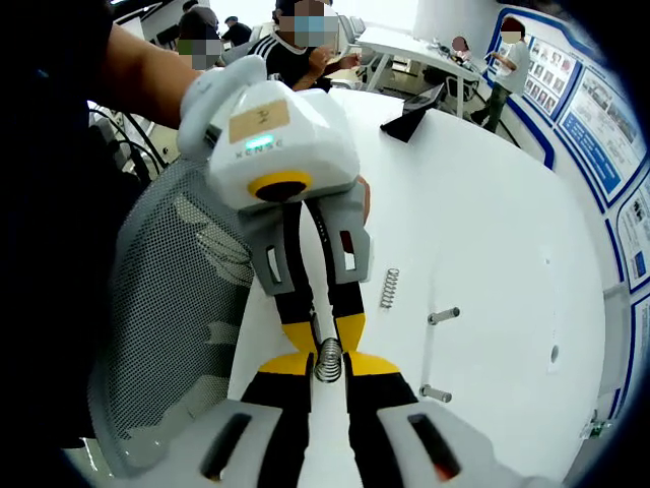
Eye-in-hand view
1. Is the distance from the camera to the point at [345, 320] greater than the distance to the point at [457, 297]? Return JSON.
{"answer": false}
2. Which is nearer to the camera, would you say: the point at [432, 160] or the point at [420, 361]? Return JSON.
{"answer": "point at [420, 361]"}
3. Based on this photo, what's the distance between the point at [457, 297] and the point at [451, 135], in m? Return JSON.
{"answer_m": 0.43}
